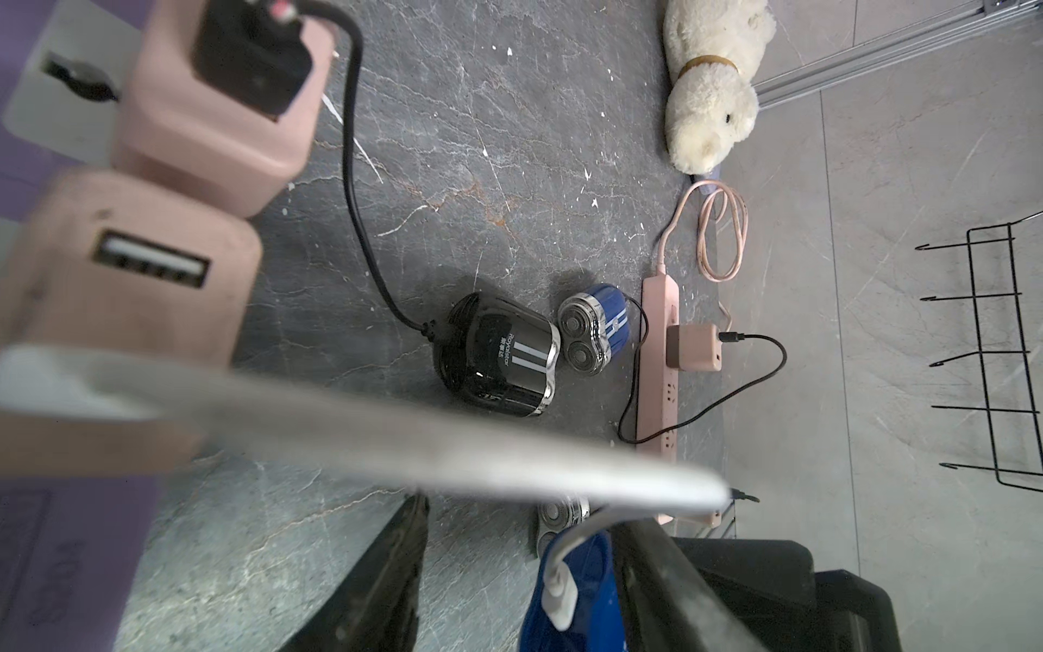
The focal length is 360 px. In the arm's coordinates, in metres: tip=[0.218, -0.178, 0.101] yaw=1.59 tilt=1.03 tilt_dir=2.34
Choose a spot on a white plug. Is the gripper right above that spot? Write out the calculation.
White plug: pixel (558, 599)
Spot straight below the gripper: (354, 465)
Error right in the picture ≈ 0.011 m
Error up in the picture ≈ -0.020 m
Picture right, in the arm's axes = (cos(yaw), sin(yaw)) = (cos(1.59), sin(1.59)) = (-0.019, 1.000)
Picture up, in the arm's axes = (-sin(yaw), cos(yaw)) = (-1.000, -0.019)
Move = error right × picture right + error up × picture up = 0.011 × (-0.019, 1.000) + (-0.020) × (-1.000, -0.019) = (0.020, 0.011) m
New position = tip + move = (0.218, -0.178) + (0.020, 0.011) = (0.238, -0.167) m
Distance to move = √(0.020² + 0.011²) = 0.023 m
Lined up (within 0.02 m)? 0.023 ≥ 0.02, so no
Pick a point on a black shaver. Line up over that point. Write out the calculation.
Black shaver: pixel (497, 356)
Spot straight below the gripper: (354, 465)
Error right in the picture ≈ 0.051 m
Error up in the picture ≈ 0.043 m
Picture right, in the arm's axes = (cos(yaw), sin(yaw)) = (cos(1.59), sin(1.59)) = (-0.019, 1.000)
Picture up, in the arm's axes = (-sin(yaw), cos(yaw)) = (-1.000, -0.019)
Move = error right × picture right + error up × picture up = 0.051 × (-0.019, 1.000) + 0.043 × (-1.000, -0.019) = (-0.044, 0.050) m
New position = tip + move = (0.218, -0.178) + (-0.044, 0.050) = (0.174, -0.128) m
Distance to move = √((-0.044)² + 0.050²) = 0.067 m
Lined up already (within 0.02 m)? 0.067 ≥ 0.02, so no
